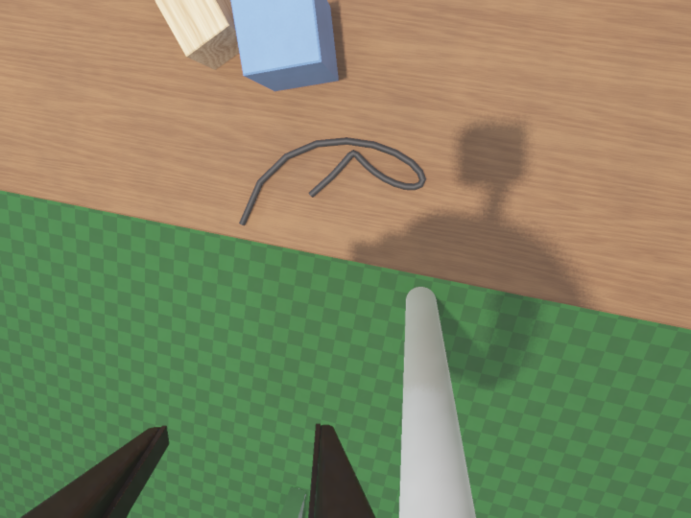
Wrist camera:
the block at pixel [285, 42] z distance from camera ... 0.253 metres
the spot at [40, 16] distance to camera ... 0.342 metres
depth order the spot at [622, 336] vs the spot at [233, 428] - farther ... The spot at [233, 428]
extra depth of the spot at [103, 320] over the spot at [674, 236] ... 1.071 metres
depth reading for the spot at [545, 22] ... 0.281 metres
